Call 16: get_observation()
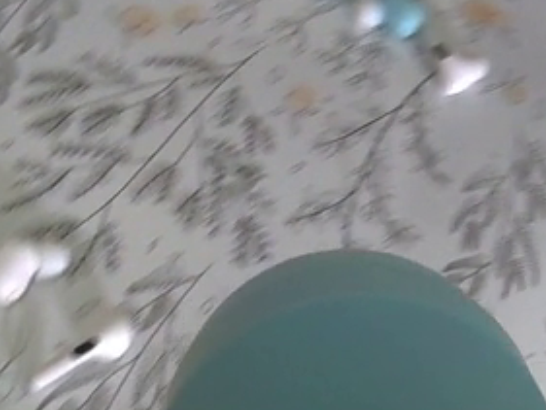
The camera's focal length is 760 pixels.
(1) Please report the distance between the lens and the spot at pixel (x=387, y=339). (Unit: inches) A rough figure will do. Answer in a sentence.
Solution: By my estimate, the spot at pixel (x=387, y=339) is 3 in from the camera.
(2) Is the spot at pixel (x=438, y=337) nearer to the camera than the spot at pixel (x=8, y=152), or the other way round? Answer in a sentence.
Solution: In the comparison between the spot at pixel (x=8, y=152) and the spot at pixel (x=438, y=337), the closer to the camera is the spot at pixel (x=438, y=337).
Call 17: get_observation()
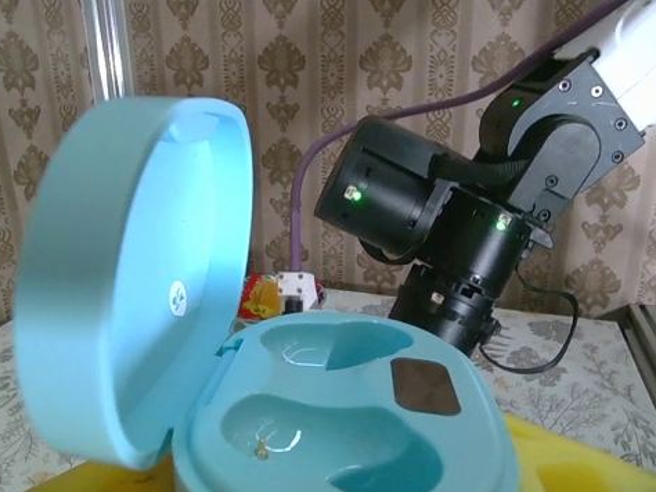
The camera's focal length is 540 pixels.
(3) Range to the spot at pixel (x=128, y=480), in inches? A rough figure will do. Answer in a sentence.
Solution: By my estimate, the spot at pixel (x=128, y=480) is 3 in from the camera.
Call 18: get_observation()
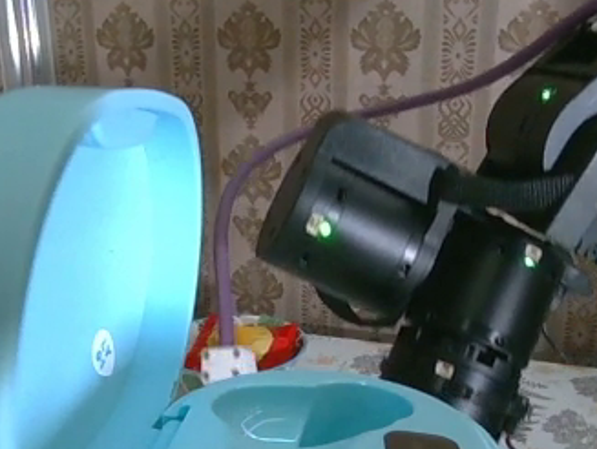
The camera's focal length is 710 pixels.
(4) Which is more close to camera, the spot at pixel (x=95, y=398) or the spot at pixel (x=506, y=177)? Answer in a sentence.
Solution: From the camera's viewpoint, the closer of the spot at pixel (x=95, y=398) and the spot at pixel (x=506, y=177) is the spot at pixel (x=95, y=398).
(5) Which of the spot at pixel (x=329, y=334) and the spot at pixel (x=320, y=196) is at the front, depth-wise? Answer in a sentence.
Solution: Of the spot at pixel (x=329, y=334) and the spot at pixel (x=320, y=196), the lower depth value goes to the spot at pixel (x=320, y=196).
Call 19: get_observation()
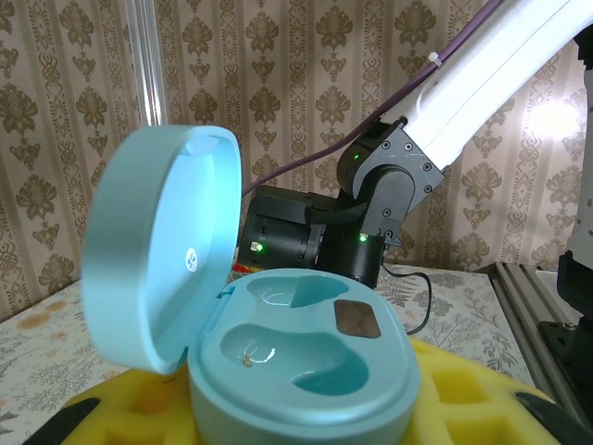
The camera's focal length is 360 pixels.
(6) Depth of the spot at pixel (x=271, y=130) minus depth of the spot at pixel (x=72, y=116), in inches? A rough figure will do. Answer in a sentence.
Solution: The range offset of the spot at pixel (x=271, y=130) beyond the spot at pixel (x=72, y=116) is 5 in.
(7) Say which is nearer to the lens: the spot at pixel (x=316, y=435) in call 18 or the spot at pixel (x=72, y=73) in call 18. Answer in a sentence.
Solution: Depth-wise, of the spot at pixel (x=316, y=435) in call 18 and the spot at pixel (x=72, y=73) in call 18, the nearer is the spot at pixel (x=316, y=435) in call 18.
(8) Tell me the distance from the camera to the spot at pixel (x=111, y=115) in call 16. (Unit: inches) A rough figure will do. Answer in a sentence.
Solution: By my estimate, the spot at pixel (x=111, y=115) in call 16 is 11 in from the camera.
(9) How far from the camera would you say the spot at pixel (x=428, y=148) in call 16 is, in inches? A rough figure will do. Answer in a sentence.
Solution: The spot at pixel (x=428, y=148) in call 16 sits 11 in from the camera.
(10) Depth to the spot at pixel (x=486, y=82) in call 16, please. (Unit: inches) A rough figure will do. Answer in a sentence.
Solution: Measured from the camera, the spot at pixel (x=486, y=82) in call 16 is 12 in away.
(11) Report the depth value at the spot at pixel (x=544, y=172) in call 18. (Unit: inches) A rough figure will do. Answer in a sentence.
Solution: Along the camera's viewing axis, the spot at pixel (x=544, y=172) in call 18 is 11 in out.
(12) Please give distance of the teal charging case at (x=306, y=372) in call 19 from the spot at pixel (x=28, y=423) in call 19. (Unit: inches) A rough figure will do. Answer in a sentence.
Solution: The vector from the teal charging case at (x=306, y=372) in call 19 to the spot at pixel (x=28, y=423) in call 19 has a length of 17 in.
